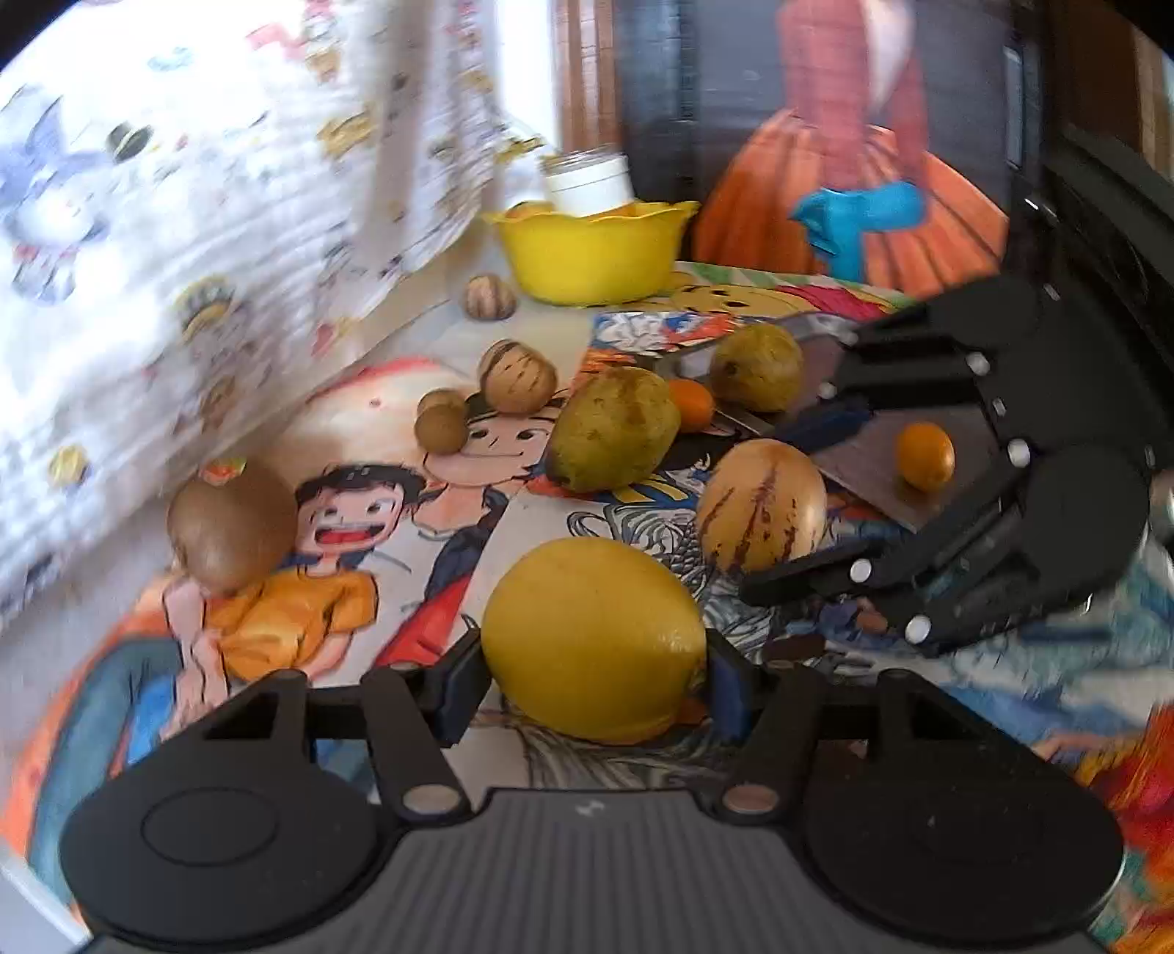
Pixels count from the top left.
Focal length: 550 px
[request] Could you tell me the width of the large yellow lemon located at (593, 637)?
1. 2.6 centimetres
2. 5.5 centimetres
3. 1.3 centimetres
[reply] 2
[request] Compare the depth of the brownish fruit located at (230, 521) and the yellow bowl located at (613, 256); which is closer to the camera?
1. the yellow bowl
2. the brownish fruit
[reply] 2
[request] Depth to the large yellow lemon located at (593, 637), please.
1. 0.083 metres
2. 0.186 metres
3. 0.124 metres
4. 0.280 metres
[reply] 3
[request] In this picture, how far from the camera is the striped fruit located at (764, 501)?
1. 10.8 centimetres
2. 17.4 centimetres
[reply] 2
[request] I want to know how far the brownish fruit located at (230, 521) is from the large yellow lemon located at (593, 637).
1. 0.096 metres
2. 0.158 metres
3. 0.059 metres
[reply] 2
